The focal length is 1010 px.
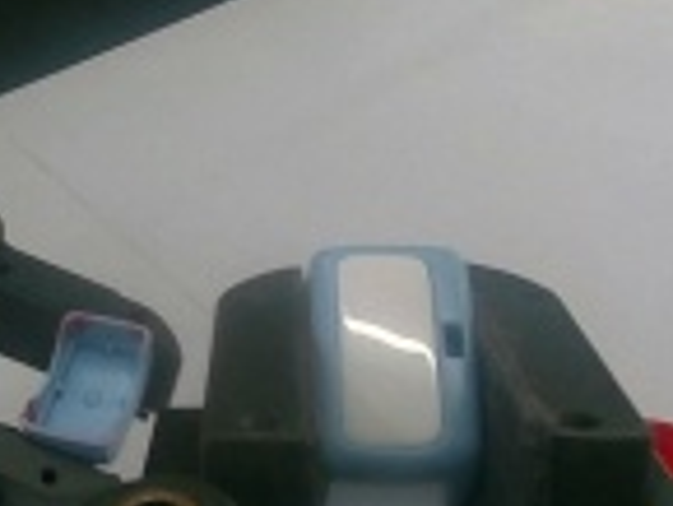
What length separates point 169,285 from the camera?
13.97 inches

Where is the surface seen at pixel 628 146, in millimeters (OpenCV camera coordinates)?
(109, -40, 385)

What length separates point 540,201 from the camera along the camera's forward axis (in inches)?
14.32

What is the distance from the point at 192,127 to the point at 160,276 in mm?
109

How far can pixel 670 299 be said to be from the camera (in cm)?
31.0

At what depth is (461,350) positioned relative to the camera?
0.299 ft

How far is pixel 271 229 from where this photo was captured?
0.374 meters

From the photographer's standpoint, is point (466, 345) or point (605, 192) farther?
point (605, 192)

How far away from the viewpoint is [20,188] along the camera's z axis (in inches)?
16.87

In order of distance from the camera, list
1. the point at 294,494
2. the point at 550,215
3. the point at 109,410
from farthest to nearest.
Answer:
the point at 550,215 > the point at 109,410 > the point at 294,494

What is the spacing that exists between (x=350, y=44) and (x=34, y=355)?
1.074 feet

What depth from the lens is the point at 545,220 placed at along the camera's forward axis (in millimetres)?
354

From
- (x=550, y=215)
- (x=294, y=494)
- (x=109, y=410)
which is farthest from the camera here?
(x=550, y=215)

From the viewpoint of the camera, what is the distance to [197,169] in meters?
0.419

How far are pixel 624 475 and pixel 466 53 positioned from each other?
410 mm

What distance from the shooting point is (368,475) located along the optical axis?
0.283 feet

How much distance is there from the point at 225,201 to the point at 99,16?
878 mm

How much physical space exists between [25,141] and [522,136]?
0.224 meters

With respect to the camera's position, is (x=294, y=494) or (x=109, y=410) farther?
(x=109, y=410)

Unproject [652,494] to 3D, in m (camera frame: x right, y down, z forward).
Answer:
(0.023, 0.018, 0.074)

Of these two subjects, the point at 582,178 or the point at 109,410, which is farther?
the point at 582,178

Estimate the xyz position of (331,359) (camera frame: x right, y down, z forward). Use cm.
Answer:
(-0.1, 1.0, 9.1)
